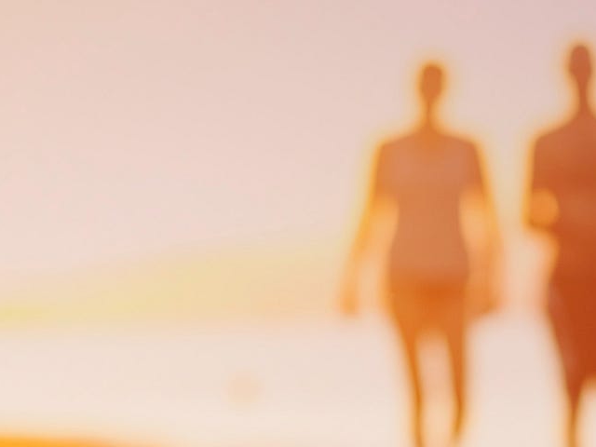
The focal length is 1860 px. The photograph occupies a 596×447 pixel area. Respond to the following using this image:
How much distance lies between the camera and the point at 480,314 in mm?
8571

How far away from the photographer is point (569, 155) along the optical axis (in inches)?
318

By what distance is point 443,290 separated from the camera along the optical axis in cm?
856

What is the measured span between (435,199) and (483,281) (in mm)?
438

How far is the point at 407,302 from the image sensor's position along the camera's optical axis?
8.57 m

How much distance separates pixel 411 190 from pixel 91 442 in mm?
2821

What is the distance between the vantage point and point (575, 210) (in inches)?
316

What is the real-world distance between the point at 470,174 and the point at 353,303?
2.64 feet

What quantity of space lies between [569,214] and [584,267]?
0.24 meters

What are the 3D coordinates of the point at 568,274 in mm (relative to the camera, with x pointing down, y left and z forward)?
(219, -1168, 8068)

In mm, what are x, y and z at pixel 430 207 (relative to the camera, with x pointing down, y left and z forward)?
(-74, -605, 8504)

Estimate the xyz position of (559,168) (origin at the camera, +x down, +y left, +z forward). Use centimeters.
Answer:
(-24, -113, 809)

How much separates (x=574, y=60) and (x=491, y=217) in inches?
36.4

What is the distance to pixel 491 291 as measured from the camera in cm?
854

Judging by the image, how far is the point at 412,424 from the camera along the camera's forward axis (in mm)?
8878

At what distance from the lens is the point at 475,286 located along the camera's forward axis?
856cm

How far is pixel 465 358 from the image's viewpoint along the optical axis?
8781mm
